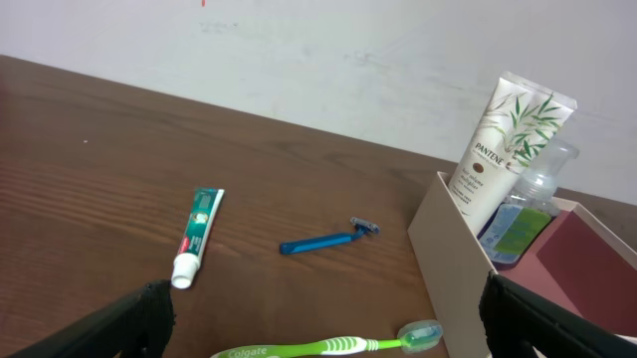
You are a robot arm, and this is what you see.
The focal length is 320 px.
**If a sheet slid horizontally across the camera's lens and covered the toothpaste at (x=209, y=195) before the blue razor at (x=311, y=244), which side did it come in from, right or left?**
Left

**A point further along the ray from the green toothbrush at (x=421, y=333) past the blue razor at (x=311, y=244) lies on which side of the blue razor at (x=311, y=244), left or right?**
Left

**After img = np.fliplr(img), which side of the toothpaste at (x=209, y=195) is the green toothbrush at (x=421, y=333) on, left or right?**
Left

